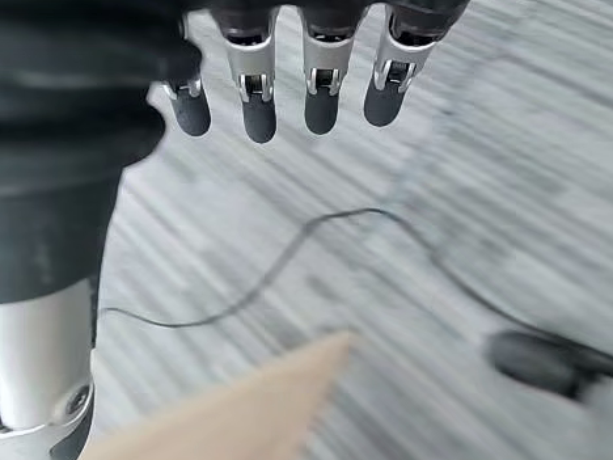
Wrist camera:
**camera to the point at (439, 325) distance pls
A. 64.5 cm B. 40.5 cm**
A

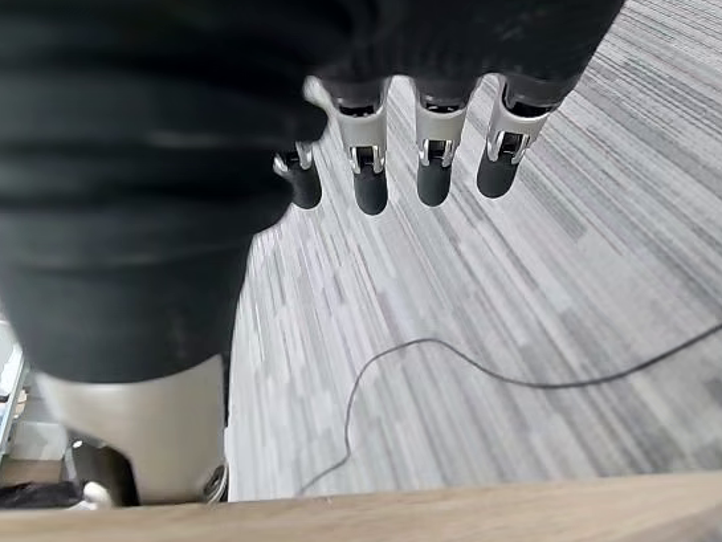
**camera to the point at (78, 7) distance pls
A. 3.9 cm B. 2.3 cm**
A

